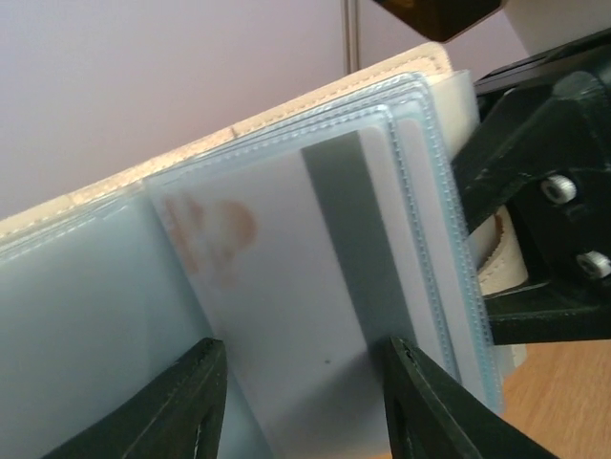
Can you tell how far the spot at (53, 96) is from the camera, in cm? 47.0 cm
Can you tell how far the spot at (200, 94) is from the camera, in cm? 62.1 cm
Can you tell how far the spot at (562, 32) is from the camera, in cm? 9.9 cm
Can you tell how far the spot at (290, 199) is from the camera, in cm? 8.2 cm
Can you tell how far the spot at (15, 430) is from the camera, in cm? 7.7 cm
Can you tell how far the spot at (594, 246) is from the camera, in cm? 8.5 cm
